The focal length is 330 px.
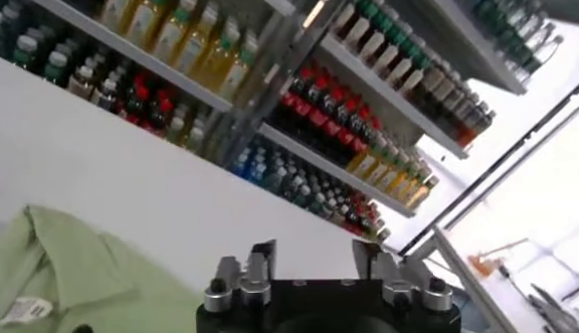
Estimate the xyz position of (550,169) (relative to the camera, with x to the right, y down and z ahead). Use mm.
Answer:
(1661, 19, 2055)

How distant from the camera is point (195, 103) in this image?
1261mm

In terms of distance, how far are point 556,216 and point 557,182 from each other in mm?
311

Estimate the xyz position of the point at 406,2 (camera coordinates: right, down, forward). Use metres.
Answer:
(0.483, -0.675, 1.355)

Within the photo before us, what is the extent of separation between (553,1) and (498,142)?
0.74 m

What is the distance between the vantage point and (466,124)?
4.493 feet

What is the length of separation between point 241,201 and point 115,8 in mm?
705

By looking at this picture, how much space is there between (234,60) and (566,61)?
5.831 ft

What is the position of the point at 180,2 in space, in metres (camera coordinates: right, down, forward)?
(-0.306, -0.459, 0.936)

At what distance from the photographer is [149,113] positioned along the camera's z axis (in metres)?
1.06

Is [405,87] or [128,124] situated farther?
[405,87]

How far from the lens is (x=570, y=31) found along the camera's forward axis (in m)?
1.64

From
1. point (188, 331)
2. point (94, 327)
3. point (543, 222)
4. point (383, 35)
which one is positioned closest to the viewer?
point (94, 327)

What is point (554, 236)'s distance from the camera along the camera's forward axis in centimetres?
234.2

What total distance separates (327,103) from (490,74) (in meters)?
0.80

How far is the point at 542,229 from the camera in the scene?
7.562 ft

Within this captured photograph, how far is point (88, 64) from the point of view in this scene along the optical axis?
40.20 inches

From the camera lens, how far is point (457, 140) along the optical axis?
1.42 m

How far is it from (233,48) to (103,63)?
432mm

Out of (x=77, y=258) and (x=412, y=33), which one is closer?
(x=77, y=258)

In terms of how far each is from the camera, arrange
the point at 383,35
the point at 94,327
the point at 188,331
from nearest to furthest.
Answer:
the point at 94,327 < the point at 188,331 < the point at 383,35

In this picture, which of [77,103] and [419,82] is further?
[419,82]

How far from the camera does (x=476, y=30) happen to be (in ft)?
3.89
